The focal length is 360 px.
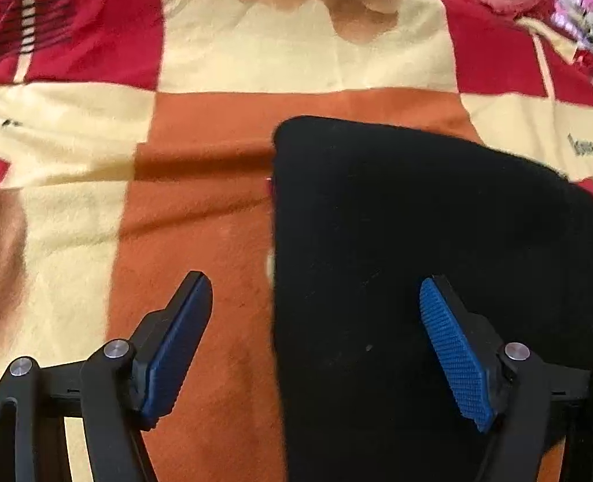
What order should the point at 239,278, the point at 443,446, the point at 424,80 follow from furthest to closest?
the point at 424,80 > the point at 239,278 > the point at 443,446

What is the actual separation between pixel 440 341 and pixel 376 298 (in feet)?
0.11

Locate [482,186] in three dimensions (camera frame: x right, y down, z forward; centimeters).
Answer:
(8.3, -2.2, 14.2)

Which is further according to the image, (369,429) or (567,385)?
(369,429)

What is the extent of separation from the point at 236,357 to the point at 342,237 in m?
0.07

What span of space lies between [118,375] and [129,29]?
0.26 meters

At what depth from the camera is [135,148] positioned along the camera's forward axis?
176mm

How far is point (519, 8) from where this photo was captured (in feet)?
1.99

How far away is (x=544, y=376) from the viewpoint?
6.3 centimetres

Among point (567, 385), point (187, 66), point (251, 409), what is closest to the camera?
point (567, 385)

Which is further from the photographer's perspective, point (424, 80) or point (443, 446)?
point (424, 80)

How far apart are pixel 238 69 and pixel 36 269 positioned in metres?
0.19

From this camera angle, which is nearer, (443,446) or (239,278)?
(443,446)

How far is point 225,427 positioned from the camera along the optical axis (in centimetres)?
13.1

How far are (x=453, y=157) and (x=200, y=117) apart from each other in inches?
6.03

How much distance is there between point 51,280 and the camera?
5.62 inches

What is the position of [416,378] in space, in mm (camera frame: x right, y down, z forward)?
(41, 49, 114)

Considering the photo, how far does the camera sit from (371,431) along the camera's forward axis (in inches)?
4.31

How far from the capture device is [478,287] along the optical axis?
0.13 m

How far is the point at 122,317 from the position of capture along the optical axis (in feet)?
0.47

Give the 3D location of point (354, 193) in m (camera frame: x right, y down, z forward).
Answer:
(0.023, -0.018, 0.138)

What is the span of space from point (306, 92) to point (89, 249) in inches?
7.05

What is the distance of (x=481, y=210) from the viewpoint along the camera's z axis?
0.14 meters
